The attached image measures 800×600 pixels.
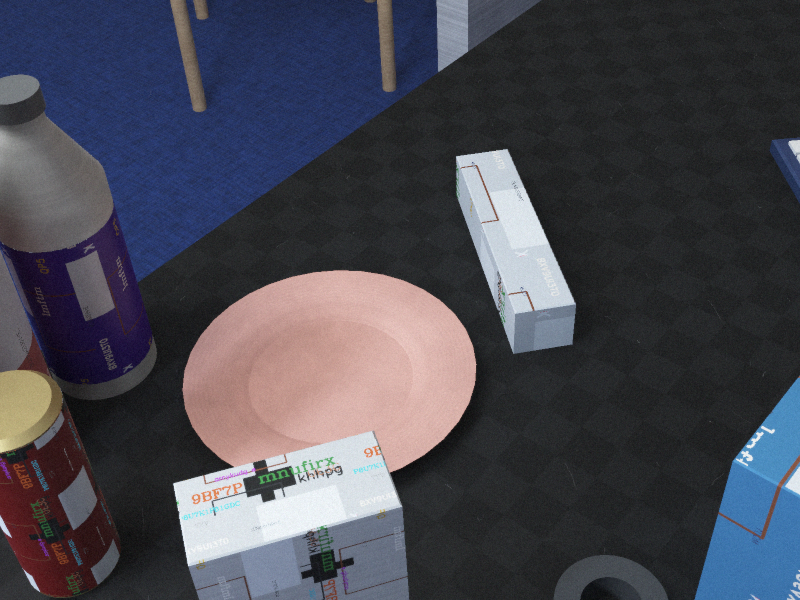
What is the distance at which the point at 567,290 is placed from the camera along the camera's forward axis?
0.68m

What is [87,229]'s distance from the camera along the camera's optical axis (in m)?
0.60

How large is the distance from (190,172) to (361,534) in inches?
62.47

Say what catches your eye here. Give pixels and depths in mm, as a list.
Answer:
- bottle [68, 252]: 602 mm
- box [514, 253]: 712 mm

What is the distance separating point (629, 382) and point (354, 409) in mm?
177

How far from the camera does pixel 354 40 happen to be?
2250 mm

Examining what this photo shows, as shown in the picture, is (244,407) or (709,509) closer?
(709,509)

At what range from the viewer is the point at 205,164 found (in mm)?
1942

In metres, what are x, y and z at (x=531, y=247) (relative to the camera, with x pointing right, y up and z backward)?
(0.090, 0.036, -0.716)

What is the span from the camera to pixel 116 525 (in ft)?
2.00

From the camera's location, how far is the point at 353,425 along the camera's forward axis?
2.142 ft

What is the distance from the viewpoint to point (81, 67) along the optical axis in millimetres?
2219

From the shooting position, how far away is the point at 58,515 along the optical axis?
0.53m

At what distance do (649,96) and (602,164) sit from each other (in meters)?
0.11

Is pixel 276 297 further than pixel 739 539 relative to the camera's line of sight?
Yes

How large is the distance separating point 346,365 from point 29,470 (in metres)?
0.24

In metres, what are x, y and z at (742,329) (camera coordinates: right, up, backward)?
(0.230, -0.020, -0.704)

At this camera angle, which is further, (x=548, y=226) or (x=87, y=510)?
(x=548, y=226)
